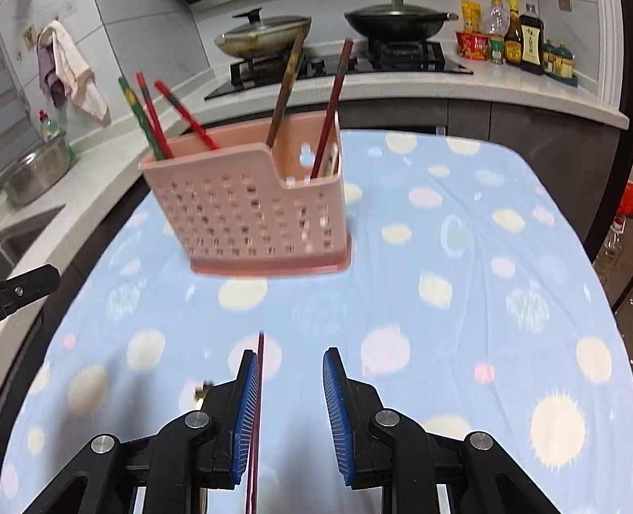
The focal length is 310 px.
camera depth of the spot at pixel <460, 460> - 63mm
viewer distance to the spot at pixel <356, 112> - 711mm
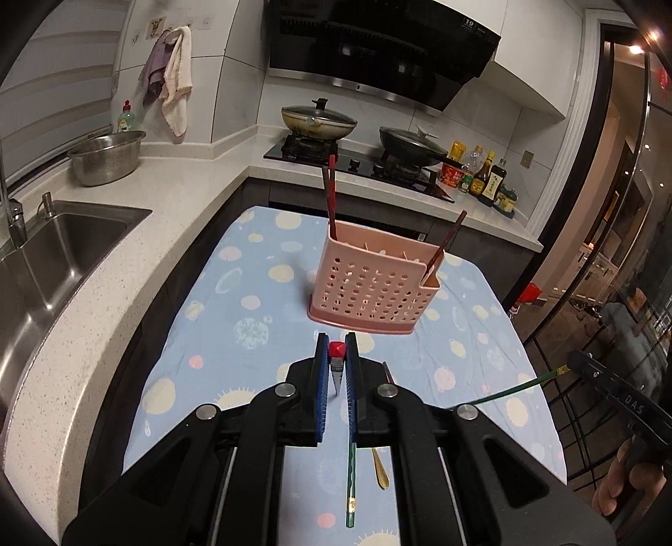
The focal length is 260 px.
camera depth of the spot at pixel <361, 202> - 847mm
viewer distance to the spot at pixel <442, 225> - 910mm
